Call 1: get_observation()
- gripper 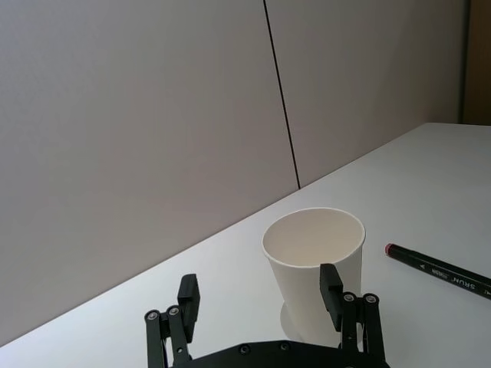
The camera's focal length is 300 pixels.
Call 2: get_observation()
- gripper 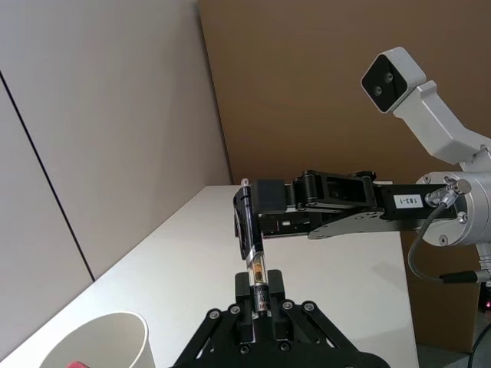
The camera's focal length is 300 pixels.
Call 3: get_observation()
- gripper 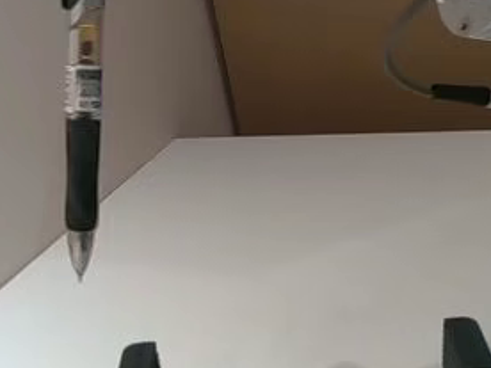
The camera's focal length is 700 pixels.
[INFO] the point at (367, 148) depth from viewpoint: 77.5 centimetres.
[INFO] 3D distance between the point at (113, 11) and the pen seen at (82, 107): 55.8 centimetres.
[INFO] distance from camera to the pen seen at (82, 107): 24.4 centimetres.
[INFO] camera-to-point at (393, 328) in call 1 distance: 28.6 centimetres.
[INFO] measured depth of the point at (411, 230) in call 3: 60.9 centimetres.
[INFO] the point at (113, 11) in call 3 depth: 77.0 centimetres.
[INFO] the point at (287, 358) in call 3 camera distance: 48.2 centimetres.
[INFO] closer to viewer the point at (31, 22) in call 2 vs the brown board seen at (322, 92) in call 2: The point at (31, 22) in call 2.
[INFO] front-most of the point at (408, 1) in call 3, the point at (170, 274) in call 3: The point at (170, 274) in call 3.
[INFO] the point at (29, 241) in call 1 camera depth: 36.2 centimetres.
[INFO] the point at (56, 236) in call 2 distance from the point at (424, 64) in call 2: 81.1 centimetres.
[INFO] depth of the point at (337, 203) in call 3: 67.6 centimetres.
